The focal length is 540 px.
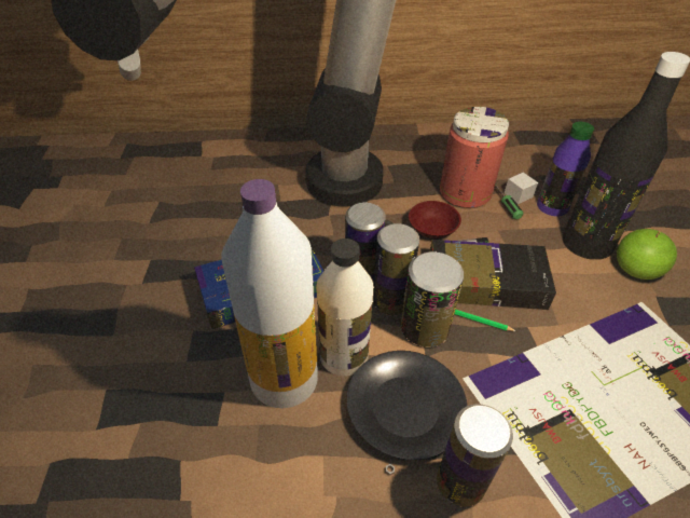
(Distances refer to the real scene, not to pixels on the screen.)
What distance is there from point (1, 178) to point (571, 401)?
1.023 m

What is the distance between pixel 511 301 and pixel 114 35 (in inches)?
23.94

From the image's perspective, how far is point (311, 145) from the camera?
1.044m

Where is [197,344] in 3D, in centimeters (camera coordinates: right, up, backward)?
(-20.2, -11.7, -72.2)

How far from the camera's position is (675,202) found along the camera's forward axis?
93.2cm

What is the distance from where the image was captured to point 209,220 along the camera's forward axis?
0.893 metres

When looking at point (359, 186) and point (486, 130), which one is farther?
point (359, 186)

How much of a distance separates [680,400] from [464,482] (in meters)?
0.325

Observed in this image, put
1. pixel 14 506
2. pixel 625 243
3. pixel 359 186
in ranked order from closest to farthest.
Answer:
pixel 14 506, pixel 625 243, pixel 359 186

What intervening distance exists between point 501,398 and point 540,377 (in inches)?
2.48

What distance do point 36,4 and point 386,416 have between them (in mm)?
920

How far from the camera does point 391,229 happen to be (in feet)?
2.255

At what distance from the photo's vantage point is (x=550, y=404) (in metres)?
0.671

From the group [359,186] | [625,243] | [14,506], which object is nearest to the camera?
[14,506]

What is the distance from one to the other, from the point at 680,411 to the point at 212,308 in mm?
594

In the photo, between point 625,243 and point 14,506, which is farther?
point 625,243

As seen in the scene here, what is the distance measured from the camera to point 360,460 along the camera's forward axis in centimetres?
61.7

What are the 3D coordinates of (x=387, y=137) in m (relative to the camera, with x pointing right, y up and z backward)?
(0.083, 0.239, -1.061)

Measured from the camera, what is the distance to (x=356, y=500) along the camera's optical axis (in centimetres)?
58.7

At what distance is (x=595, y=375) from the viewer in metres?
0.701

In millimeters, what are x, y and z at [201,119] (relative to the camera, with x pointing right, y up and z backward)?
(-302, 293, -1106)

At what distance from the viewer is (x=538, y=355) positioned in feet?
2.359
